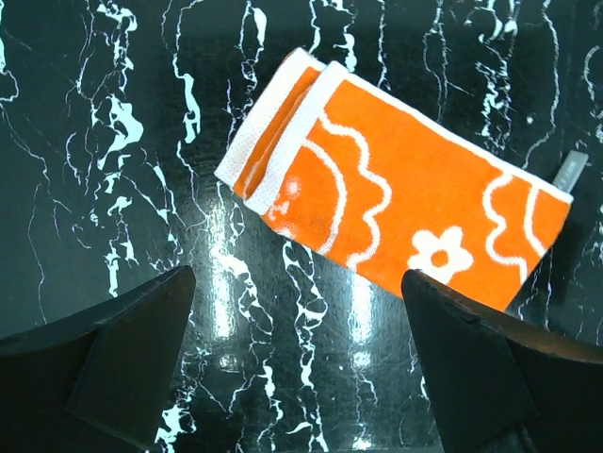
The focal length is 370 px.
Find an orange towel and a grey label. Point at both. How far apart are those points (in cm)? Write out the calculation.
Orange towel: at (350, 174), depth ≈ 27.8 cm
Grey label: at (572, 167), depth ≈ 29.0 cm
Gap in the image plane ≈ 17.9 cm
Depth gap = 29.0 - 27.8 = 1.2 cm
Straight-line distance = √(gap in the image plane² + depth gap²) = √(17.9² + 1.2²) = 17.9 cm
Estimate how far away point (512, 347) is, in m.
0.075
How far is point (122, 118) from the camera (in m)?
0.286
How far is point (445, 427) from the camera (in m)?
0.107
